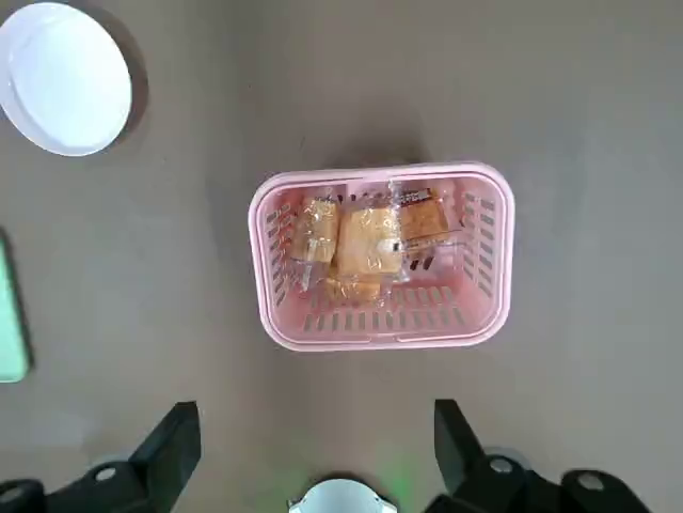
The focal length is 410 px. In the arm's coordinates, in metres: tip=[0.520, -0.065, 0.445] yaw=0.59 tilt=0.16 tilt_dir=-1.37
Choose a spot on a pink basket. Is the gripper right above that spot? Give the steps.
Pink basket: at (451, 305)
Spot straight below the gripper: (353, 230)
Offset right in the picture ≈ 0.125 m
Offset up in the picture ≈ -0.104 m
Picture right, in the arm's axes = (cos(yaw), sin(yaw)) = (cos(0.59), sin(0.59)) = (0.831, 0.556)
Picture up, in the arm's axes = (-sin(yaw), cos(yaw)) = (-0.556, 0.831)
Move = offset right * picture right + offset up * picture up = 0.125 * (0.831, 0.556) + (-0.104) * (-0.556, 0.831) = (0.162, -0.017) m
Target = tip + move = (0.520, -0.065) + (0.162, -0.017) = (0.682, -0.082) m
Distance to move = sqrt(0.162^2 + (-0.017)^2) = 0.163 m
Lined up (within 0.02 m)? 0.163 >= 0.02, so no
